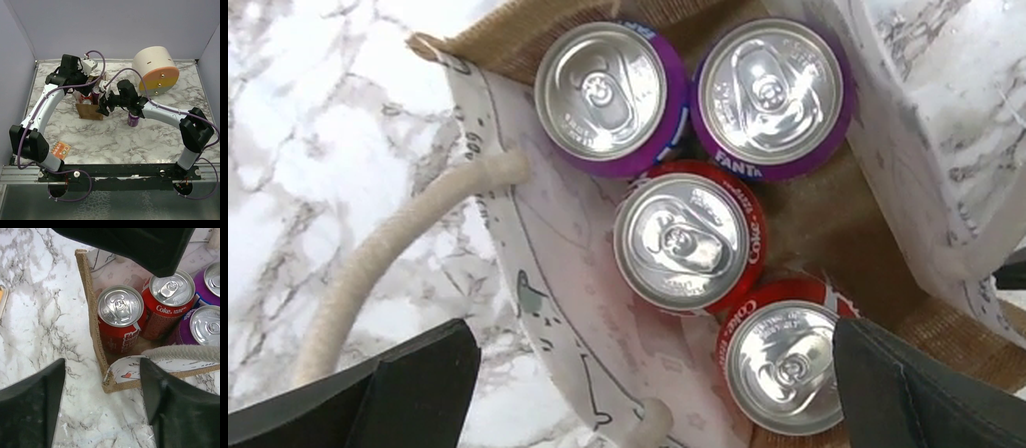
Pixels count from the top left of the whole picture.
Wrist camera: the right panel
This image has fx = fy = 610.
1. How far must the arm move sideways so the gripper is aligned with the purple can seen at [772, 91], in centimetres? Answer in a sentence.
Measured sideways from the fingers, the position of the purple can seen at [772, 91] is 4.1 cm to the right.
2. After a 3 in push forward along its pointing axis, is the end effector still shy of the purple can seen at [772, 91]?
Yes.
